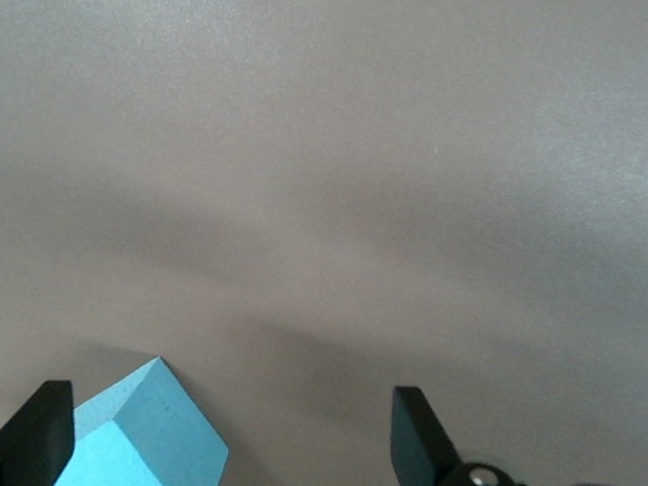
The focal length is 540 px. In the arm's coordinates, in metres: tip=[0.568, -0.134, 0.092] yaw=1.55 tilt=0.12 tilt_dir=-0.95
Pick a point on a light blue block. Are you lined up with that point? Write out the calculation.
Light blue block: pixel (136, 462)
Where the gripper would land: (266, 305)
Gap right in the image ≈ -0.048 m
Gap up in the image ≈ -0.047 m
Image right, in the arm's axes = (cos(yaw), sin(yaw)) = (cos(1.55), sin(1.55)) = (0.021, 1.000)
Image up, in the arm's axes = (-sin(yaw), cos(yaw)) = (-1.000, 0.021)
Move = gap right × image right + gap up × image up = -0.048 × (0.021, 1.000) + (-0.047) × (-1.000, 0.021) = (0.046, -0.049) m
New position = tip + move = (0.568, -0.134) + (0.046, -0.049) = (0.614, -0.183) m
Distance to move = √(0.046² + (-0.049)²) = 0.067 m
Lined up (within 0.02 m)? 0.067 ≥ 0.02, so no
